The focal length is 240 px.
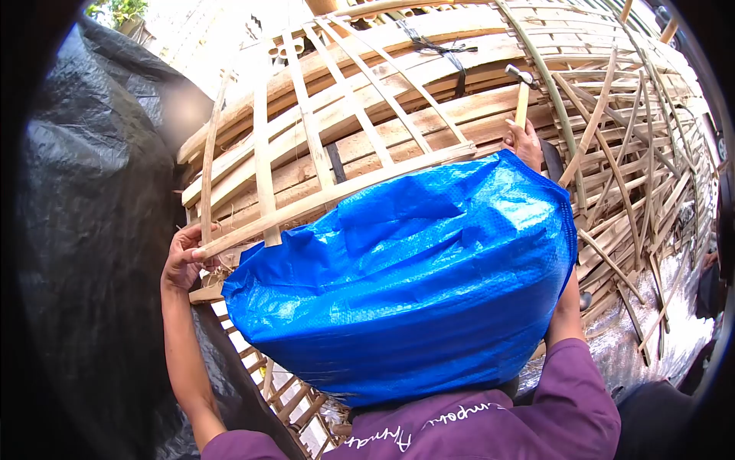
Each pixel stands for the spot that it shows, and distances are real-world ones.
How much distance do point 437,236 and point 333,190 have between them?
15.9cm

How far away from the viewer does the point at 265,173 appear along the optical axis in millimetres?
323

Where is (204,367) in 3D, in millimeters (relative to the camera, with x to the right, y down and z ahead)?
(-283, 233, 255)

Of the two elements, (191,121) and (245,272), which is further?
(191,121)

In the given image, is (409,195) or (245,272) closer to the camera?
(409,195)

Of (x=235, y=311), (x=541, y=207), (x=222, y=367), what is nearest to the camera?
(x=541, y=207)

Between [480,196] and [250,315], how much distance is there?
0.373m

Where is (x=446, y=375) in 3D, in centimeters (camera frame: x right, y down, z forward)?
(10.3, 21.9, 28.5)

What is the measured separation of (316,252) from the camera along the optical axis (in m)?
0.332

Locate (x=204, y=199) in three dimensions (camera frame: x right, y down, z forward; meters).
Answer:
(-0.274, -0.043, 0.301)

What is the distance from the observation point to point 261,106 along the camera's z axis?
33.9 centimetres

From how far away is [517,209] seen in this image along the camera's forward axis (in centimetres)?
21.2

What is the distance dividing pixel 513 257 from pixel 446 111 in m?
0.322

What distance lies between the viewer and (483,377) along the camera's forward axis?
0.914 ft

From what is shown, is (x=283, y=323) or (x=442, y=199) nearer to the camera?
(x=442, y=199)

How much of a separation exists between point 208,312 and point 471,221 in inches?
34.21

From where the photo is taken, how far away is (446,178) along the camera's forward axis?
0.275 m

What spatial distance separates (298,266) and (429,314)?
21.5 centimetres

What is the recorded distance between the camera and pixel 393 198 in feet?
1.000

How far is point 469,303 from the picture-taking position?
21.9cm

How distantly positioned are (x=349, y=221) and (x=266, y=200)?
12.9 cm

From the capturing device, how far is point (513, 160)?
24.9 cm

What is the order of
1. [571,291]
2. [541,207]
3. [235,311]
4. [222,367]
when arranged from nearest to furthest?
[541,207]
[571,291]
[235,311]
[222,367]
